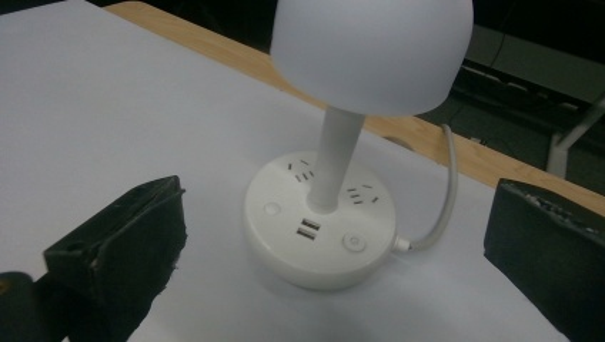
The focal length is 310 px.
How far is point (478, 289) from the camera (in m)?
0.234
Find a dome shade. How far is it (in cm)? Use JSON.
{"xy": [371, 49], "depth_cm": 11.6}
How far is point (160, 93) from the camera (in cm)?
35.2
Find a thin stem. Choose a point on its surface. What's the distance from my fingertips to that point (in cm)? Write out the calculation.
Where the fingertips would meet: at (326, 188), depth ≈ 11.2 cm
Thin stem: at (336, 157), depth ≈ 19.1 cm
Forward = object depth - fingertip depth = 19.1 - 11.2 = 7.9 cm
Right of the fingertips ≈ 1.2 cm
Down from the fingertips ≈ -1.5 cm
Straight-line distance = √(forward² + right² + down²) = √(7.9² + 1.2² + (-1.5)²) = 8.1 cm
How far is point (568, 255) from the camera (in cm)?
6.6
